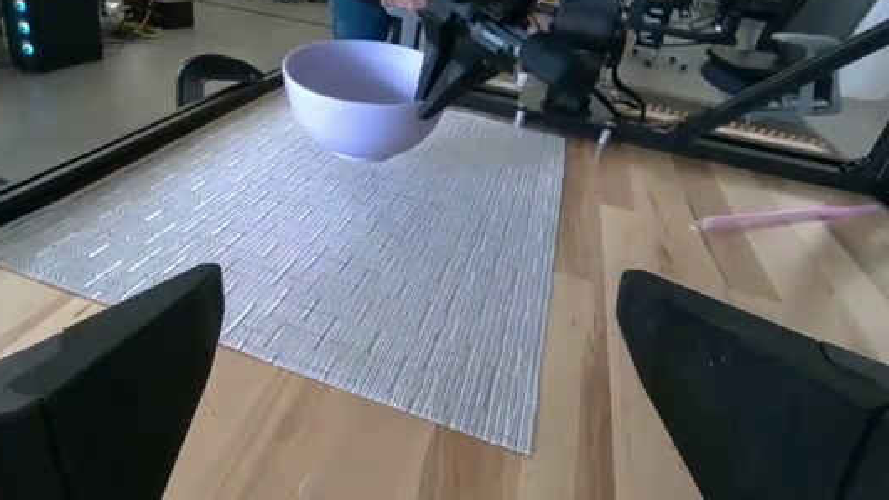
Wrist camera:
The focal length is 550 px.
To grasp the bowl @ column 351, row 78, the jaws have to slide left.
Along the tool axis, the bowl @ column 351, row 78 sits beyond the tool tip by 435 millimetres.
